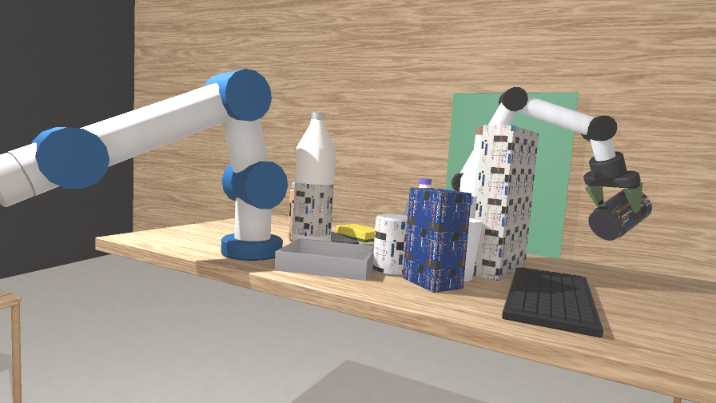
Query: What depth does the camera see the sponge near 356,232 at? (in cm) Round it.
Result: The sponge near 356,232 sits about 117 cm away.
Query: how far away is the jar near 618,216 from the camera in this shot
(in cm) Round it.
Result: I'd say 102 cm.
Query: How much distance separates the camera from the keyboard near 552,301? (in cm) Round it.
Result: Its depth is about 69 cm.
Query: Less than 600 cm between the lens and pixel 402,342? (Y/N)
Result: Y
